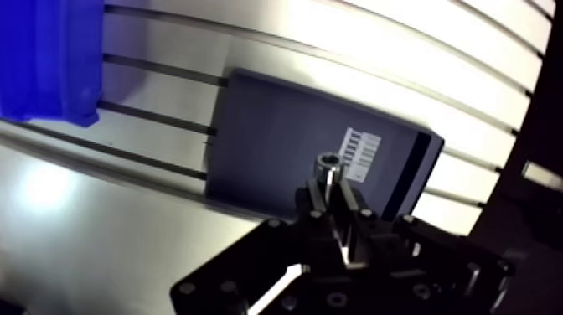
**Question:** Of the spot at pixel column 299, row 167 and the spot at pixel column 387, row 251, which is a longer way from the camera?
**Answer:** The spot at pixel column 299, row 167.

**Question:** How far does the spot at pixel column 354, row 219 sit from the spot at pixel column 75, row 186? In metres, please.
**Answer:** 0.325 meters.

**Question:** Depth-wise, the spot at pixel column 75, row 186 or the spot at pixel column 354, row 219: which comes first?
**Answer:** The spot at pixel column 354, row 219.

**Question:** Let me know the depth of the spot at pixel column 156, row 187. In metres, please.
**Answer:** 0.332 meters.

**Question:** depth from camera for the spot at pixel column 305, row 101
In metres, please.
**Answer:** 0.290 meters.

